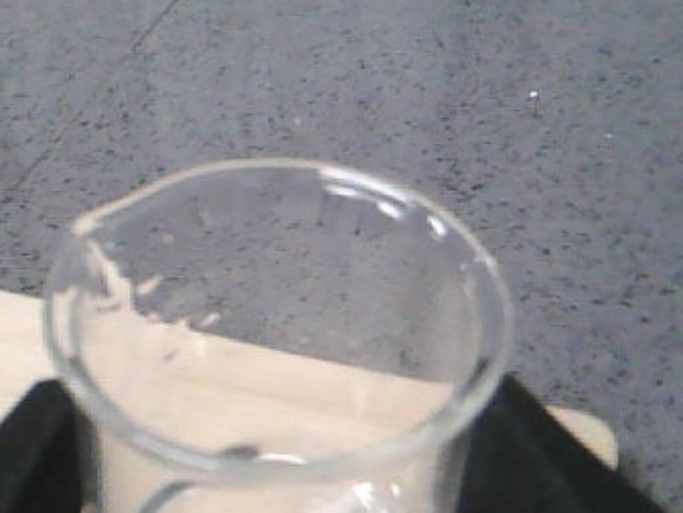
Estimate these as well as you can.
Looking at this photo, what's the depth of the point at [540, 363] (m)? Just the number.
0.294
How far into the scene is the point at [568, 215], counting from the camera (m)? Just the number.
0.343
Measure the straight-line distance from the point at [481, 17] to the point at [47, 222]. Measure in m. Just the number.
0.218
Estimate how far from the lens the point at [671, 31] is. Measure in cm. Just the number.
43.4
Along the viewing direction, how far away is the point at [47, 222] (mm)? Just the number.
345
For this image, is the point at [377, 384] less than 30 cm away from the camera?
Yes.
